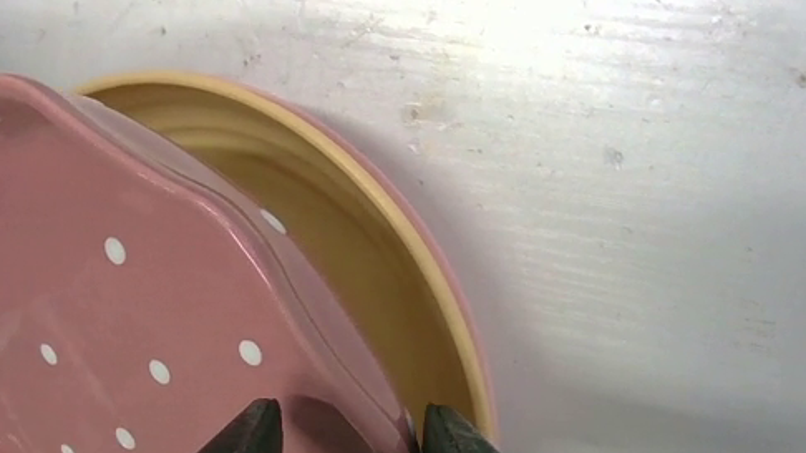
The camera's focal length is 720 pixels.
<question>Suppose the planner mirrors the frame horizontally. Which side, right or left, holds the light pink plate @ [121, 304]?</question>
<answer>Right</answer>
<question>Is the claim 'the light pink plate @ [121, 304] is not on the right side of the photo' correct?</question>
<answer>Yes</answer>
